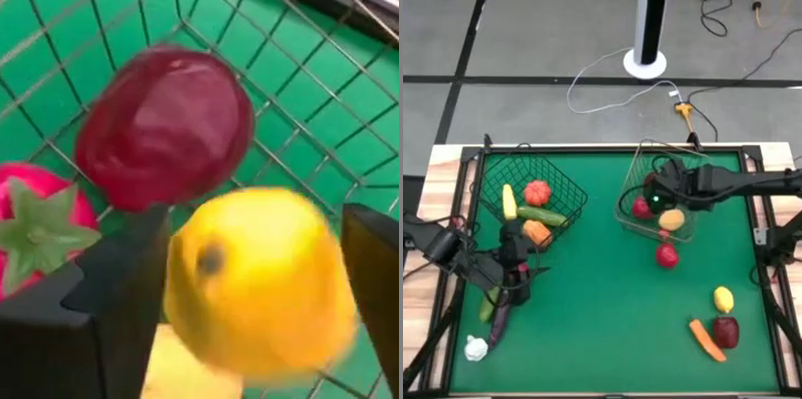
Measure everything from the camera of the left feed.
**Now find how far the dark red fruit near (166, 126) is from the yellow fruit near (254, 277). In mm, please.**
approx 109 mm

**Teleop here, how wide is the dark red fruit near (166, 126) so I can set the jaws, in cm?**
I'd put it at 8.1 cm.

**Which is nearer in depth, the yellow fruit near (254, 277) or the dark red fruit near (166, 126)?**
The yellow fruit, I think.

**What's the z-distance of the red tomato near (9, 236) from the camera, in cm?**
Roughly 17.0 cm from the viewpoint.

